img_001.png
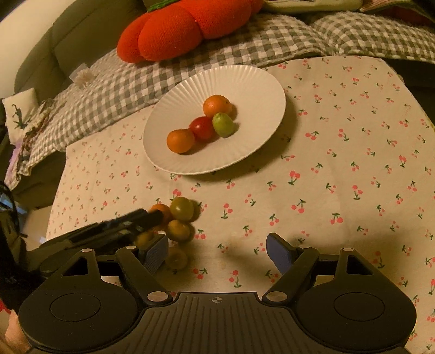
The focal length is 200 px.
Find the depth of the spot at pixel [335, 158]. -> 0.214 m
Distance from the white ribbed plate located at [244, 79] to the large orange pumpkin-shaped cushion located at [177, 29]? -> 0.164 m
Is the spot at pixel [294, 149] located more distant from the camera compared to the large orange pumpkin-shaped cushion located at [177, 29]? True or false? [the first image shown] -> False
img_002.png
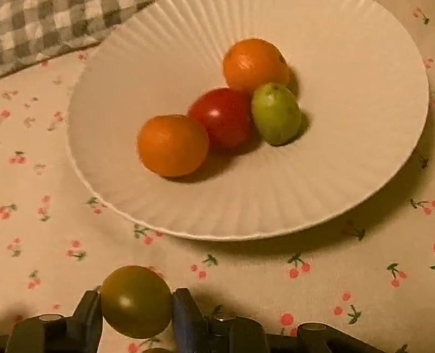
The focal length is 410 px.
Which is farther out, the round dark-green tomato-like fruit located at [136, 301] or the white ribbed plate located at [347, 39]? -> The white ribbed plate
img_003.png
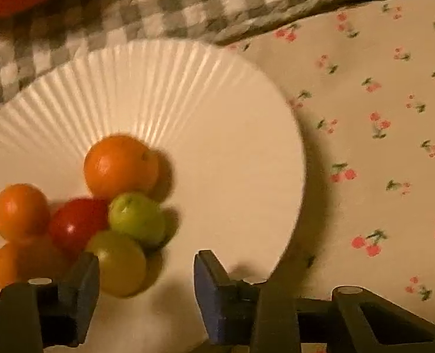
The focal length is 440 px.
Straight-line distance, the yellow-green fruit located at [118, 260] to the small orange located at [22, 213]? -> 0.064 m
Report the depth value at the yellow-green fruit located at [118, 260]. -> 0.200 m
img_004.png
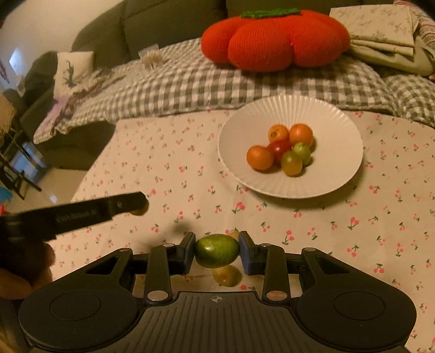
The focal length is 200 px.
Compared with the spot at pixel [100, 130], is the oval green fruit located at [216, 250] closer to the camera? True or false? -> True
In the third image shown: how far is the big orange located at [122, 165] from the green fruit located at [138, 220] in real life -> 0.033 m
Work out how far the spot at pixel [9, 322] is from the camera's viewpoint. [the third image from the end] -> 0.213 m
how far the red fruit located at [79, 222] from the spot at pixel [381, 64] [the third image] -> 0.218 m
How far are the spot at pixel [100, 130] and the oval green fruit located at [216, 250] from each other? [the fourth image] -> 0.682 m
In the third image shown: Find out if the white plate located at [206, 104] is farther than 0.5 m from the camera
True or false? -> False
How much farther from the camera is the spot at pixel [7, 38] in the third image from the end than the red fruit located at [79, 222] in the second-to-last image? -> 0.126 m
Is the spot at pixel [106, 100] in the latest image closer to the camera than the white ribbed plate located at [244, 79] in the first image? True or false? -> False
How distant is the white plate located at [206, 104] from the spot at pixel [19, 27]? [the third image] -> 0.188 m
